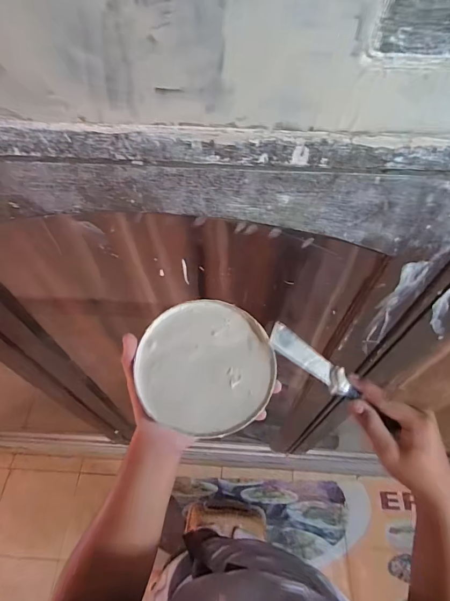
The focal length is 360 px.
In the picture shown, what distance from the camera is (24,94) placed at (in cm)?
28.9

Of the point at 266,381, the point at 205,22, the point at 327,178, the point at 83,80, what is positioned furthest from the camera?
the point at 266,381

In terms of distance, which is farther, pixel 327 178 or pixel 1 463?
pixel 1 463

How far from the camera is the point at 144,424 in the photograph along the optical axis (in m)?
0.395

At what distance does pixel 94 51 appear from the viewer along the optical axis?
0.257 metres

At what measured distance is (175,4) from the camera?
0.231m

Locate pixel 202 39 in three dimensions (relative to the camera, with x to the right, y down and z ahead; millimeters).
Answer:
(-15, -179, 246)

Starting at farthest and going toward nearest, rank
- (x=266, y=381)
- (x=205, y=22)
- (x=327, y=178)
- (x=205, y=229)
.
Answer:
1. (x=205, y=229)
2. (x=266, y=381)
3. (x=327, y=178)
4. (x=205, y=22)

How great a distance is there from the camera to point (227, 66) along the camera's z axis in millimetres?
261

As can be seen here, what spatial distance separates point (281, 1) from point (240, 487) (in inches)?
79.67

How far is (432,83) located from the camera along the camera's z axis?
10.36 inches

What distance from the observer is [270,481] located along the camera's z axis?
6.151ft

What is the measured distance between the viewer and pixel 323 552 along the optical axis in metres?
1.763

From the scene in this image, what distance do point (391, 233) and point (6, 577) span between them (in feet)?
7.328

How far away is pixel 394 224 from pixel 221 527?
4.283ft

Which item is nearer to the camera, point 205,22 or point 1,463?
point 205,22

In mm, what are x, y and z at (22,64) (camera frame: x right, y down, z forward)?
(-152, -177, 270)

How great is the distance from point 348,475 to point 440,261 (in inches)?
68.57

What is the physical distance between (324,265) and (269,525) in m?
1.602

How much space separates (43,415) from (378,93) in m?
2.245

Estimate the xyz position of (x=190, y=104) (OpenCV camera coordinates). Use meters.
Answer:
(-0.028, -0.157, 0.288)

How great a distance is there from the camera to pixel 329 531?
180.9 cm

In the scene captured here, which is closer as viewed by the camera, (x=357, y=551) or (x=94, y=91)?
(x=94, y=91)
